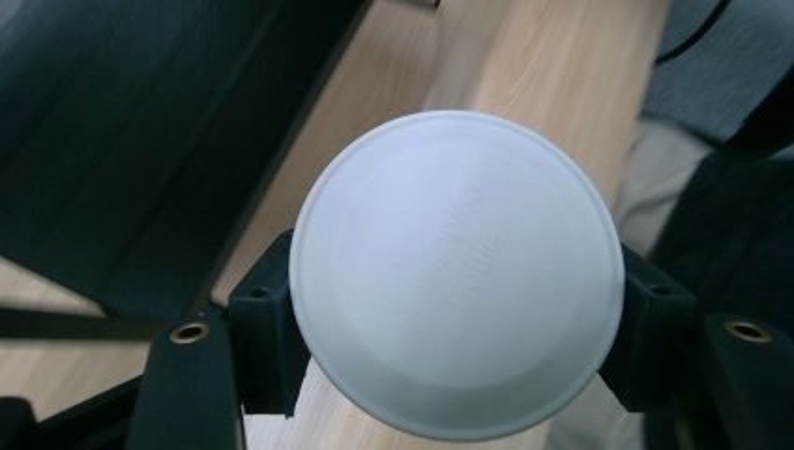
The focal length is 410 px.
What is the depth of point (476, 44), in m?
0.542
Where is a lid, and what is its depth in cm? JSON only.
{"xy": [454, 272], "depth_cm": 8.1}
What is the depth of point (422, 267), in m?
0.081
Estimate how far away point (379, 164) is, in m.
0.086
